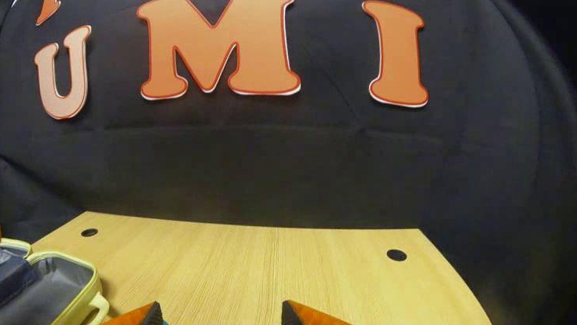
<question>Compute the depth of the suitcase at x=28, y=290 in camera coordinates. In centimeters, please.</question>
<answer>22.4</answer>
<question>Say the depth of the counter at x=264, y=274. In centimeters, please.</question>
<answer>46.5</answer>
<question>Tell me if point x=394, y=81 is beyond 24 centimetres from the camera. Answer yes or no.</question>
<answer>Yes.</answer>
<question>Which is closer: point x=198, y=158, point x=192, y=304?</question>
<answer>point x=192, y=304</answer>
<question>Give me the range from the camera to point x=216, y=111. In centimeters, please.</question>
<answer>52.3</answer>
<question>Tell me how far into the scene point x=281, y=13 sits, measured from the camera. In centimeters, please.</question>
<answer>45.2</answer>
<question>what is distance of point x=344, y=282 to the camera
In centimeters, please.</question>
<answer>45.2</answer>
